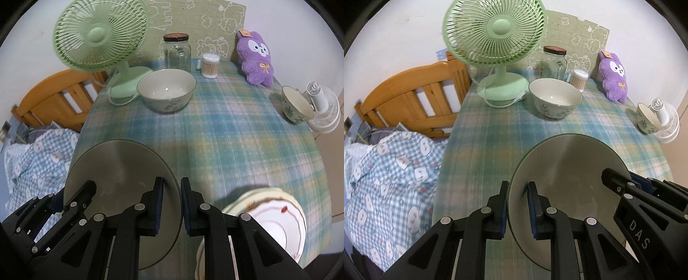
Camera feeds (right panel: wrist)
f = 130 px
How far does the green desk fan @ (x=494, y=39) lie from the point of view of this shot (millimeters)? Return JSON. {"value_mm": 177}
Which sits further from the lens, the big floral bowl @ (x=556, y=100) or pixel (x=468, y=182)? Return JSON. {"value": "big floral bowl @ (x=556, y=100)"}
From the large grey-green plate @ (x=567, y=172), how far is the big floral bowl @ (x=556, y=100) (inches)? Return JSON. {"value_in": 9.1}
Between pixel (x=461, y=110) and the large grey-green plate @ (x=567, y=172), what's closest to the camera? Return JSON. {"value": "large grey-green plate @ (x=567, y=172)"}
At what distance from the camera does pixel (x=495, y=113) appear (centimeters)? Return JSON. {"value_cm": 31.8}
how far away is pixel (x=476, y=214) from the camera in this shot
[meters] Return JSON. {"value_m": 0.071}
